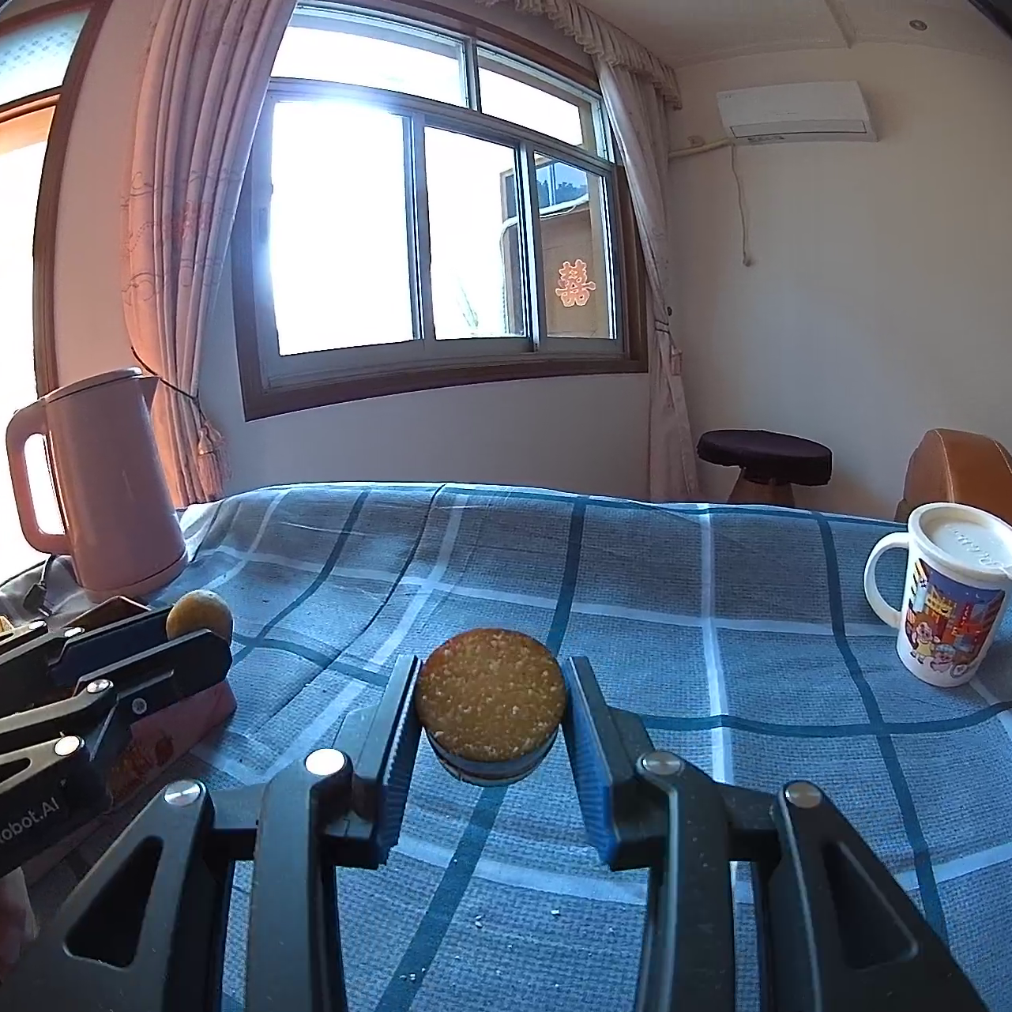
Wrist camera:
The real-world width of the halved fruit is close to 33 millimeters.
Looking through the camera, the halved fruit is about 103 millimeters away.
